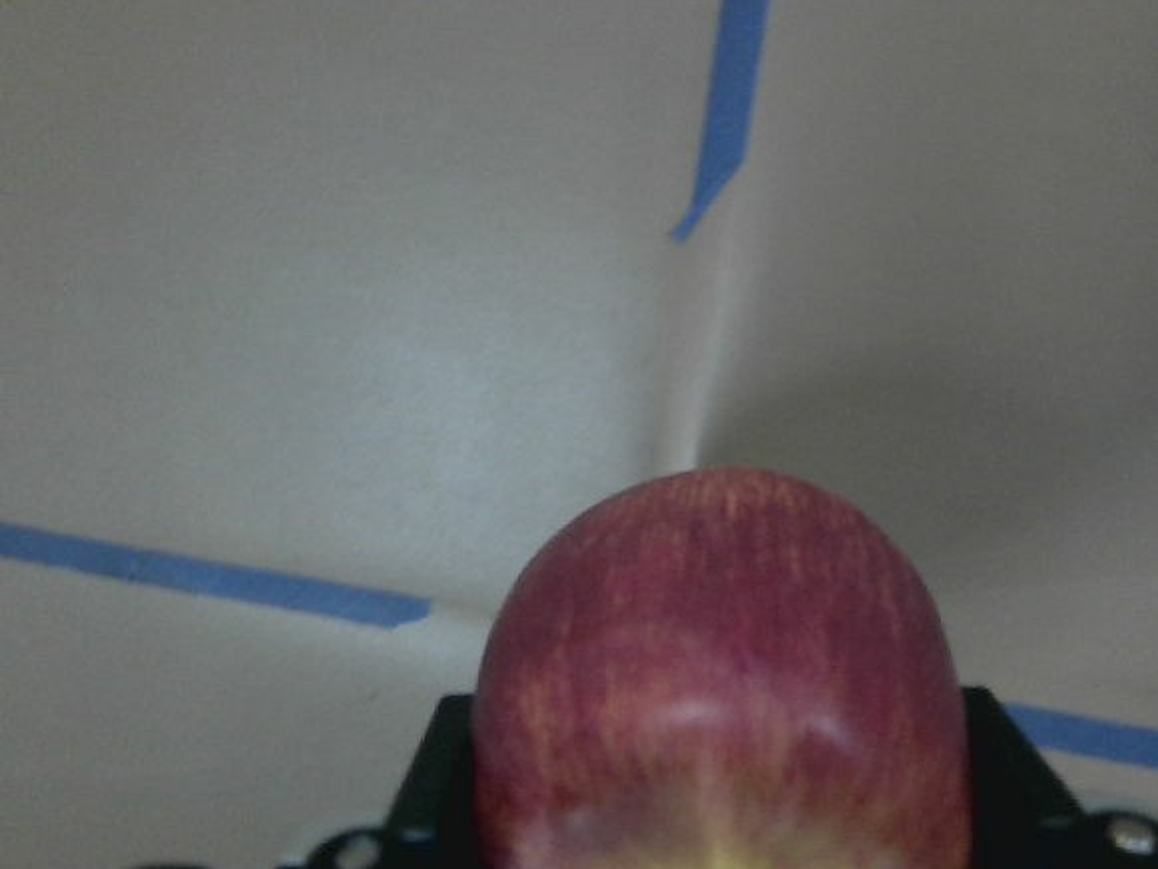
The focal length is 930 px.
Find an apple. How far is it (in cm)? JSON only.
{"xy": [720, 692], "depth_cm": 12.0}
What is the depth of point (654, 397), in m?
0.209
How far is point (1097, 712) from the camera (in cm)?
20.7
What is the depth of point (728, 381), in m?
0.206
